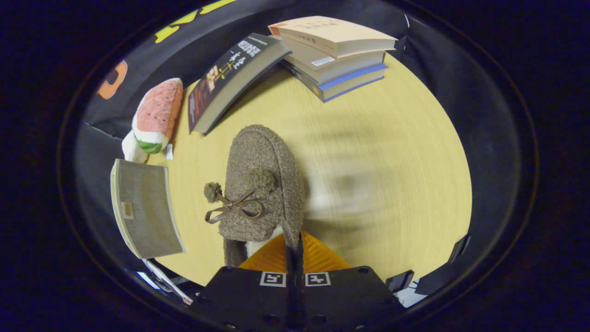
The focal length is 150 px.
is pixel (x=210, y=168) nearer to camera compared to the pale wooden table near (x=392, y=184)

No

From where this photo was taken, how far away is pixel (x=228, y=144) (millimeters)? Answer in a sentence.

It's 263 mm away.

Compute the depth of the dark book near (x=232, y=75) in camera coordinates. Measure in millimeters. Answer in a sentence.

It's roughly 184 mm from the lens.

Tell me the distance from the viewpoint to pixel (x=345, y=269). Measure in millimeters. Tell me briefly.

About 62 mm from the camera.

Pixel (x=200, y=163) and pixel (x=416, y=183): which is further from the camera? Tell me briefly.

Probably pixel (x=200, y=163).

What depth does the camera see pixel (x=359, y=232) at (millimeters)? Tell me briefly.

Close to 186 mm.

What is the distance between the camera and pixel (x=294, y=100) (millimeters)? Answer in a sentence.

It's about 244 mm away.

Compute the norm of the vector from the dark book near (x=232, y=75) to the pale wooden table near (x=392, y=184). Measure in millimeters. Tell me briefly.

Best guess: 324 mm.

